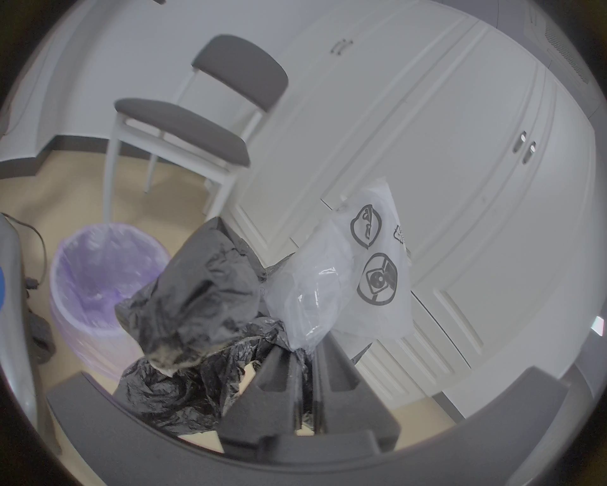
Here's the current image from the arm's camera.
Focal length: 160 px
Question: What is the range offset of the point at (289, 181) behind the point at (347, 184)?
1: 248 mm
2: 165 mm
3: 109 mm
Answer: 3

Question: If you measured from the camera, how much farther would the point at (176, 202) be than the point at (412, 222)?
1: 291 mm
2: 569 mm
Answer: 1

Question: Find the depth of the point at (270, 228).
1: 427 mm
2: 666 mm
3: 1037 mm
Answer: 2

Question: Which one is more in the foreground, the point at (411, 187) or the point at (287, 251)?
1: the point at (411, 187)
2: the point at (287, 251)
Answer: 1

